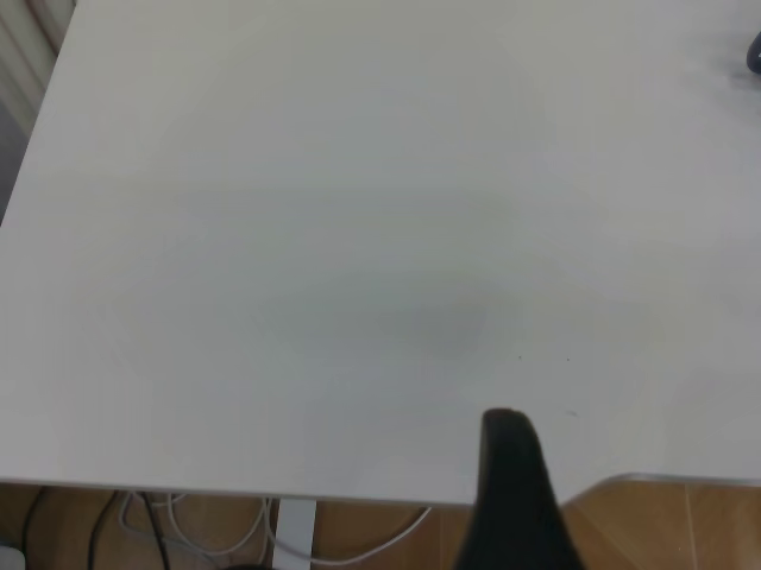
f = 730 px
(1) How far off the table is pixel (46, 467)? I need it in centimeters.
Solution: roughly 0.0 centimetres
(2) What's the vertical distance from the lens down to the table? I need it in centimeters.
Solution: roughly 47.4 centimetres
